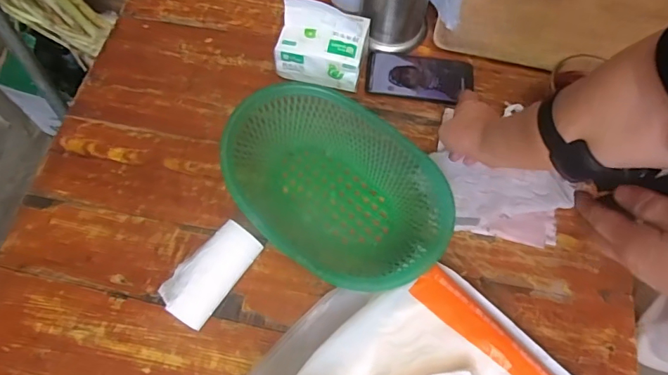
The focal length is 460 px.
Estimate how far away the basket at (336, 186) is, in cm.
58.3
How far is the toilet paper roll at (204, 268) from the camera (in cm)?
55.8
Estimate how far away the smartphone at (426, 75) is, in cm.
69.7
